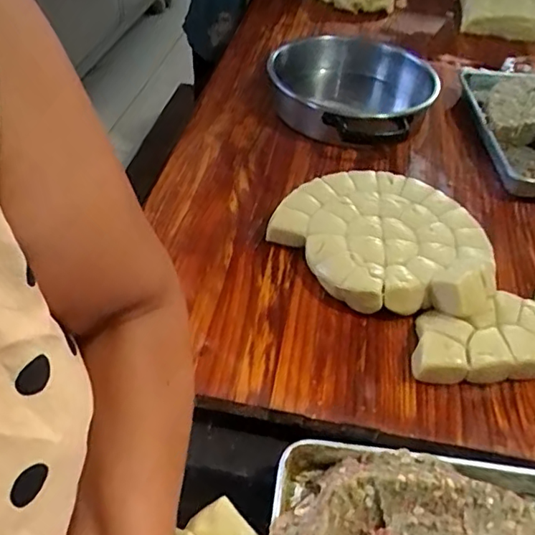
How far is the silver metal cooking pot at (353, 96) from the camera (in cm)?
107.5
